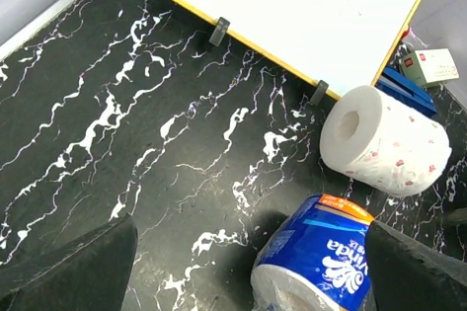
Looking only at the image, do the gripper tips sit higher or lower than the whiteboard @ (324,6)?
lower

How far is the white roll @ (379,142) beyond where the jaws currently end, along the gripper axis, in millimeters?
221 mm

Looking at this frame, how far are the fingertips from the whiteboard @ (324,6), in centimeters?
39.7 cm

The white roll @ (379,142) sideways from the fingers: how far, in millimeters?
139 mm to the right

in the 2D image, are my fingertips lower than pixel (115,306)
no

